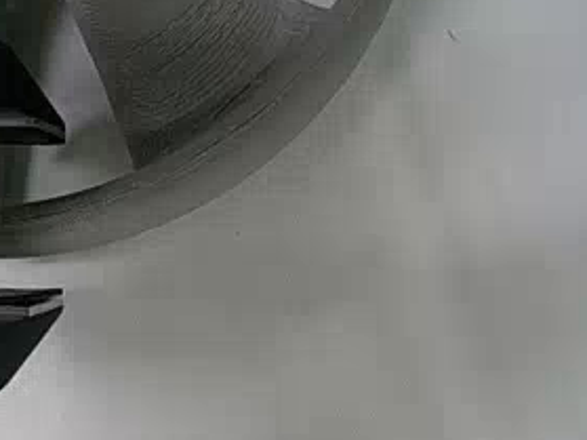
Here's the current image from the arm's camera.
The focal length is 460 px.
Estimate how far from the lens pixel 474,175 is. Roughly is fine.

Approximately 19 cm.

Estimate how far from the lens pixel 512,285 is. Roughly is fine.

Approximately 19 cm.

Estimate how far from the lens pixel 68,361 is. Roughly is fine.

Approximately 18 cm.

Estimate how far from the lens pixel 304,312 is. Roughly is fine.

Approximately 18 cm.

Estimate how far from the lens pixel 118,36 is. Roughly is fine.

Approximately 16 cm.

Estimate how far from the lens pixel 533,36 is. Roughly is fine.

Approximately 19 cm.

